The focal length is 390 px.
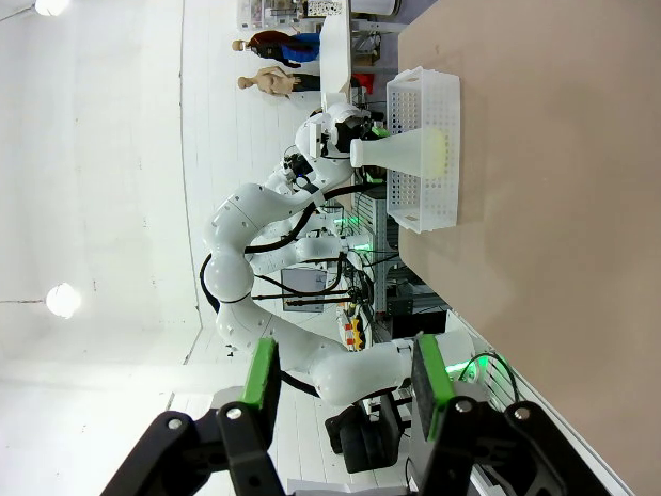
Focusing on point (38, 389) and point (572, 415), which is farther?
point (38, 389)

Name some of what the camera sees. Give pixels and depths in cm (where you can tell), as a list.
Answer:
- basket (442, 97): 59.2 cm
- flask (415, 150)

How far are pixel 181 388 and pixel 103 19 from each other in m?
4.20

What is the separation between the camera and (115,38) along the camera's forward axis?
355.3cm

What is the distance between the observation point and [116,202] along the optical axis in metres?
3.93

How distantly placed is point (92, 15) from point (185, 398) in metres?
4.38

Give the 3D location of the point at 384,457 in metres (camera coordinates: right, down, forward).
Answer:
(0.365, 1.402, 2.329)

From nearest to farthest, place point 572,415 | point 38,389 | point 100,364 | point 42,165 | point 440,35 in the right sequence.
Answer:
point 572,415 < point 440,35 < point 38,389 < point 100,364 < point 42,165

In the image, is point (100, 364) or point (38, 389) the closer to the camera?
point (38, 389)

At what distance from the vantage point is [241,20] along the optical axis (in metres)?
3.84

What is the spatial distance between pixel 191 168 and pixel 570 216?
427.2 centimetres

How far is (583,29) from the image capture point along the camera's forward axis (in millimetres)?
296

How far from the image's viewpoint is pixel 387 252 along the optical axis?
1.91m

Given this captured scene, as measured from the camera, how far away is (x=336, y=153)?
0.82 m

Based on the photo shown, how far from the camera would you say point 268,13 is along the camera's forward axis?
3881 mm

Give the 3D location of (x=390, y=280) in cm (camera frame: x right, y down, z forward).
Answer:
(33.0, 17.6, 211.9)

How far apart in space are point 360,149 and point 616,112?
0.47m

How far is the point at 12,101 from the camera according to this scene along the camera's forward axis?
3262 millimetres
